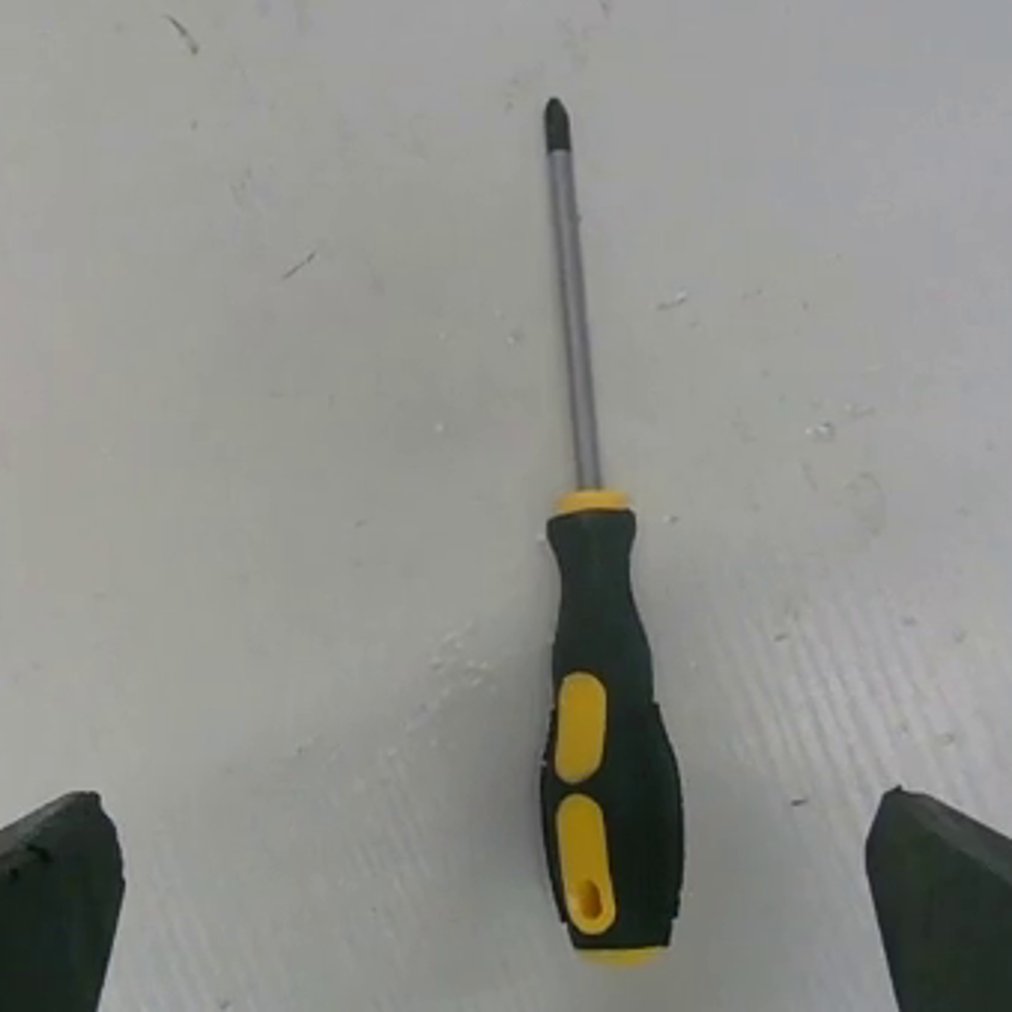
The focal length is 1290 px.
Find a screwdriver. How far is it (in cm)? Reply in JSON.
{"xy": [607, 750], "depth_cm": 27.3}
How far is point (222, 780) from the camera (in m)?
0.308
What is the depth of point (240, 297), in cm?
31.5
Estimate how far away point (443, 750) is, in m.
0.301
